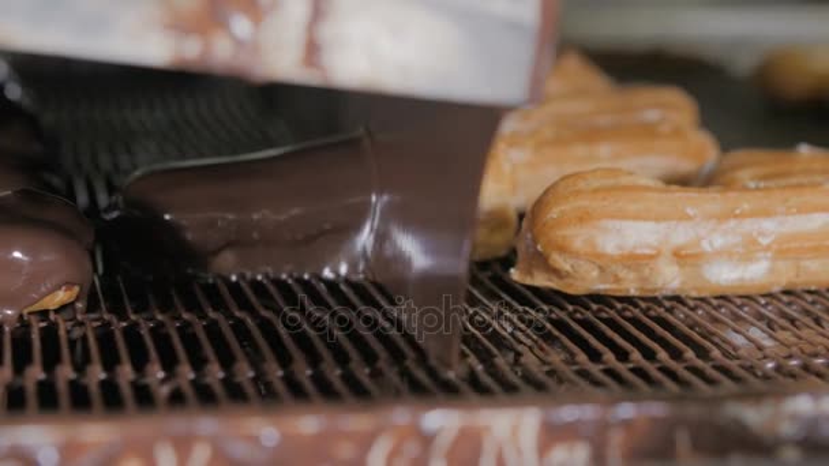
Give me the depth of the golden brown pastry at [604, 151].
Options: 65.4 centimeters | 30.7 centimeters
=> 65.4 centimeters
